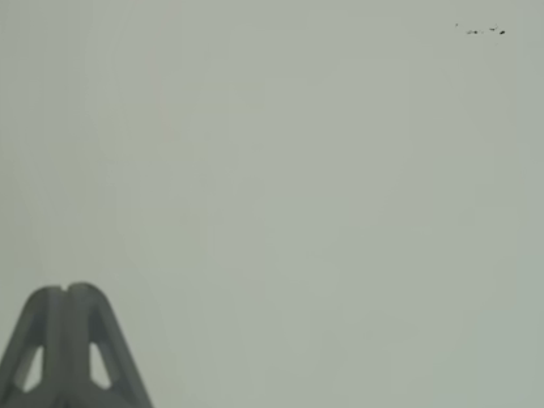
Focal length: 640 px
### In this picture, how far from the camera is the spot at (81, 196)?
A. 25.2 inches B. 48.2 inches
A. 25.2 inches

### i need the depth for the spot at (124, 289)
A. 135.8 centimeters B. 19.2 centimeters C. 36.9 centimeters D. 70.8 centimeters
D. 70.8 centimeters

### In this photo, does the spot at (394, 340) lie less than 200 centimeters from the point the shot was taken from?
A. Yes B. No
A. Yes

